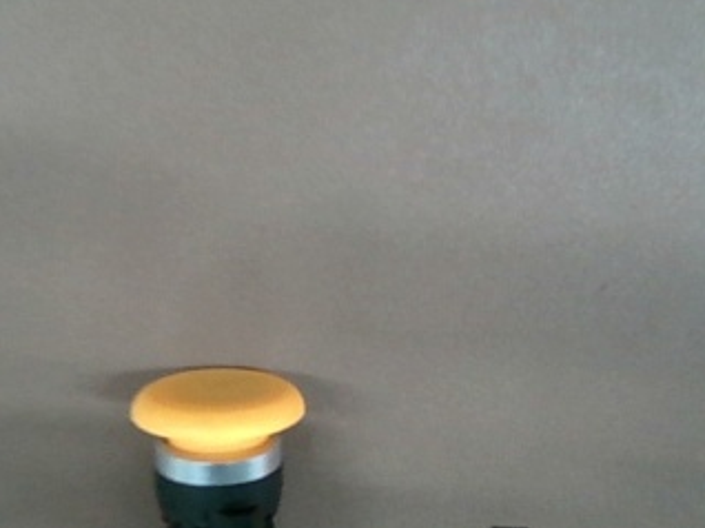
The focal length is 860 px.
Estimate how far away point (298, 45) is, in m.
0.198
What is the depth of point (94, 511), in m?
0.213
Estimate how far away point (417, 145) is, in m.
0.204
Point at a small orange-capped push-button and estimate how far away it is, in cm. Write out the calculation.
Position in the image: (216, 413)
Edge pixels: (131, 414), (302, 414)
Span in the image = 302 − 131 = 171 px
Actual span ≈ 3.7 cm
Depth = focal length × actual span ÷ span in the image = 860 × 3.7 ÷ 171 = 18.6 cm
